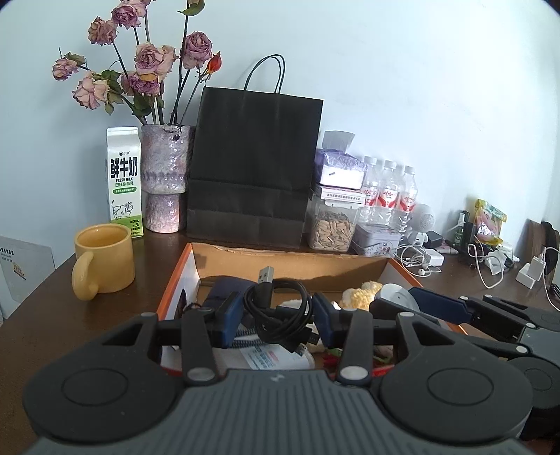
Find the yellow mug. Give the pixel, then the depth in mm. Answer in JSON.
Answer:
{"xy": [105, 259], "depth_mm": 307}

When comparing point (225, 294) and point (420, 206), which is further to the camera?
point (420, 206)

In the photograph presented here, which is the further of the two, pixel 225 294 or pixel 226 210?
pixel 226 210

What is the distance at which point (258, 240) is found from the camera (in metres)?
0.579

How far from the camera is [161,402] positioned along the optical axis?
4.5 cm

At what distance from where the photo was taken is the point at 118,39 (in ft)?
1.495

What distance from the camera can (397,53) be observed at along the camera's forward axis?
0.548 meters

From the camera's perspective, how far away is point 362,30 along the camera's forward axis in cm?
52.1

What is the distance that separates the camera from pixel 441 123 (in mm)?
626

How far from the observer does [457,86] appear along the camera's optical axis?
58.4 centimetres

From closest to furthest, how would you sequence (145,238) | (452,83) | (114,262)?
1. (114,262)
2. (145,238)
3. (452,83)

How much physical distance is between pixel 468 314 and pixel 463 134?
77.5cm

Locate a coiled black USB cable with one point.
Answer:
[277,308]

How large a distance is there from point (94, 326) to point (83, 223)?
1.776 feet

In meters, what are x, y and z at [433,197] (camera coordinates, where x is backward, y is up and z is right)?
(-0.705, 0.113, 0.482)

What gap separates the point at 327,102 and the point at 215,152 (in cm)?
31.0

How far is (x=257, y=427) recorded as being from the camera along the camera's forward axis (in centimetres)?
4.1

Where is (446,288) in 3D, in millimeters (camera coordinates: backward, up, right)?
(-485, -123, 374)

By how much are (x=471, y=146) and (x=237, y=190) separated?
76.0 cm
